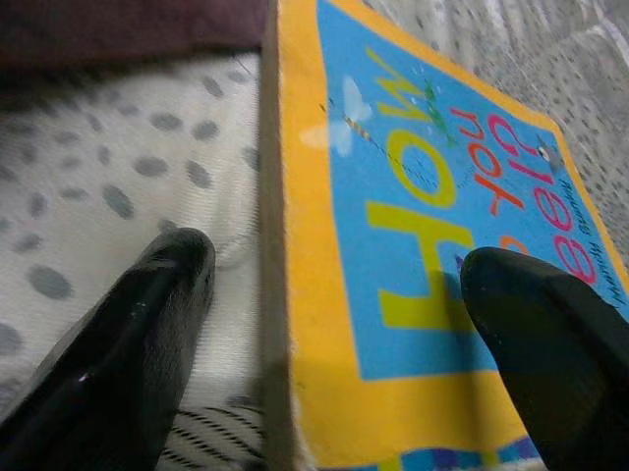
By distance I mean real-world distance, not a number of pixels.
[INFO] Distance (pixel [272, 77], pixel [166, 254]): 0.064 m
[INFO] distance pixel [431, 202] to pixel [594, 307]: 0.067 m
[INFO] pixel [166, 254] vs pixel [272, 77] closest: pixel [166, 254]
